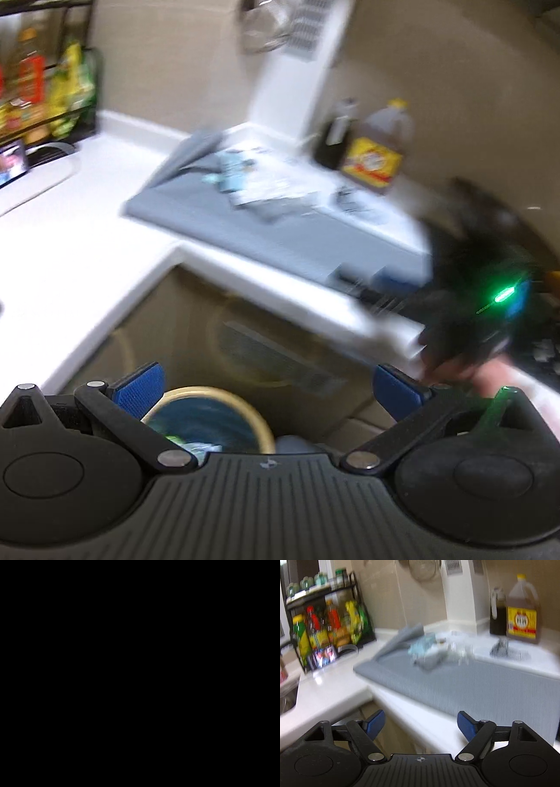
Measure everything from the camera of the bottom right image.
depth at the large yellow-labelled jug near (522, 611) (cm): 41.6
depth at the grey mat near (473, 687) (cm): 28.5
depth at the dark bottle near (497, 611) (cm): 49.9
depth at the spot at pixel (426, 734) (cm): 21.6
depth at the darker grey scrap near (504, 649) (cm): 39.6
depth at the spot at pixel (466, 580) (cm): 49.9
